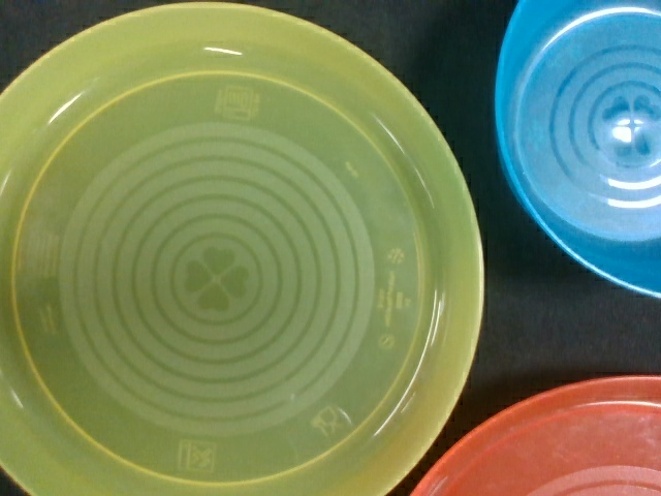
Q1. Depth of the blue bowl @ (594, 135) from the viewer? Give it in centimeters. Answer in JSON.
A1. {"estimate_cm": 22.3}

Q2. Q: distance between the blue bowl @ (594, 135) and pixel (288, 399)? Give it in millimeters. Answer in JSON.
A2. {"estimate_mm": 143}

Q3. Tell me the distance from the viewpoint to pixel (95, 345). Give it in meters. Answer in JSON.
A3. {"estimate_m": 0.227}

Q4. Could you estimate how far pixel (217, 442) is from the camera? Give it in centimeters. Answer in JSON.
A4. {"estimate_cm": 22.7}

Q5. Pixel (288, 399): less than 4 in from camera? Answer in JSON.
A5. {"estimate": false}

